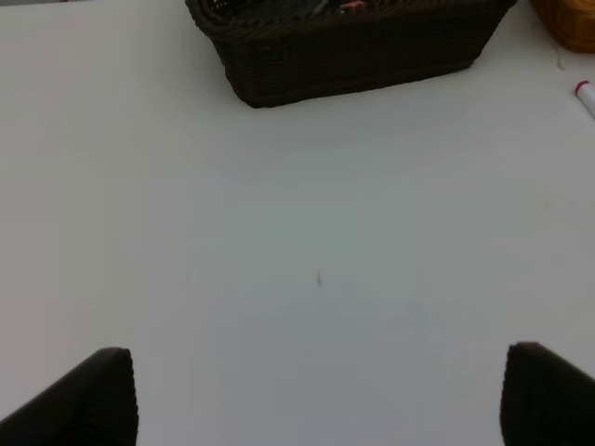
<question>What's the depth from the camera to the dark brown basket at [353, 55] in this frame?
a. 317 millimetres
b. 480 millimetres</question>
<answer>b</answer>
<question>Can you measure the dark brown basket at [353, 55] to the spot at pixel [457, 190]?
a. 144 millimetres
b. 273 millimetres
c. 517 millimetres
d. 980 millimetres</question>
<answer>a</answer>
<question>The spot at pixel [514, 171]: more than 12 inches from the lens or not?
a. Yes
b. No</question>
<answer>a</answer>
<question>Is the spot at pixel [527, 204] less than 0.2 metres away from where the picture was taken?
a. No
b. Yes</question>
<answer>a</answer>
